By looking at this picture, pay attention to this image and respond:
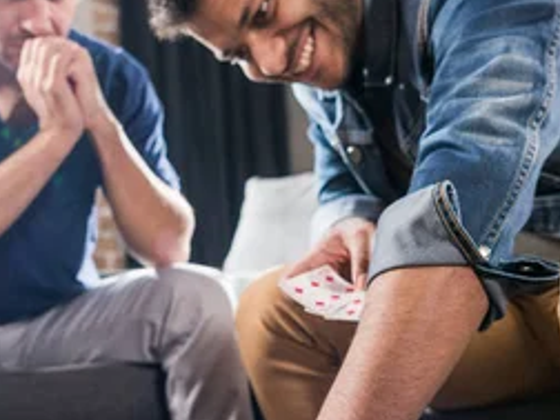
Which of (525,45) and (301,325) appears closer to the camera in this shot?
(525,45)

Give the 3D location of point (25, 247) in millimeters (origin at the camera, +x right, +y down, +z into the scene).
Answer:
(-521, 77, 1887)

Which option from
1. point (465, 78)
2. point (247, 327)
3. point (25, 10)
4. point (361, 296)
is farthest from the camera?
point (25, 10)

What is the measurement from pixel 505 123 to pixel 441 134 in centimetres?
7

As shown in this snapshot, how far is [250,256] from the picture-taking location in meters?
2.59

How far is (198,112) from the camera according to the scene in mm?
3882

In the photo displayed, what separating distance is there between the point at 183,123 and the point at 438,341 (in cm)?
298

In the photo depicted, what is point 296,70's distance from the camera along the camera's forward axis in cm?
143

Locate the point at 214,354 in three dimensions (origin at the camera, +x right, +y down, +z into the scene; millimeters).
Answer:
(-126, 278, 1778)

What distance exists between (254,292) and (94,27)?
2.44 meters

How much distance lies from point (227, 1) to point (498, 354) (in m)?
0.65

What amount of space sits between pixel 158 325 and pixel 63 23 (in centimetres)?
65

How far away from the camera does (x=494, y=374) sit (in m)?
1.41

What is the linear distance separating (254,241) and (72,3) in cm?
91

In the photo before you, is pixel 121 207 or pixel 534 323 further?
pixel 121 207

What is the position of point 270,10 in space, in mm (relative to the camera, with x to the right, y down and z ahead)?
(-16, -285, 1378)

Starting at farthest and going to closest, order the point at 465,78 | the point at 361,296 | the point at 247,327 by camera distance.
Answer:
the point at 247,327, the point at 361,296, the point at 465,78

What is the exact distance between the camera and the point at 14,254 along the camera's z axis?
187 centimetres

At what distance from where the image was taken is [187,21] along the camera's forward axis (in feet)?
4.72

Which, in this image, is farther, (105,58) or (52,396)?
(105,58)

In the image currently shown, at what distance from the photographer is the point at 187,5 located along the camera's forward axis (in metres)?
1.41

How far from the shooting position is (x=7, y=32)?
6.27 ft

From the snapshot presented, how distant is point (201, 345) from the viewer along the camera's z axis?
5.85 feet
